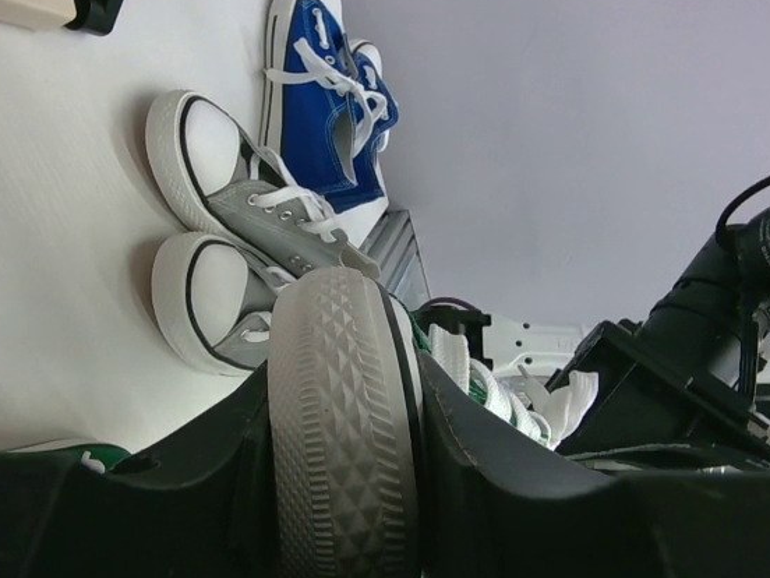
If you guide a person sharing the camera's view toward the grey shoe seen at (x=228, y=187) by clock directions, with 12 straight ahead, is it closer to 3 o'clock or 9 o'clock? 9 o'clock
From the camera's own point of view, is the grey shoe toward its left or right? left
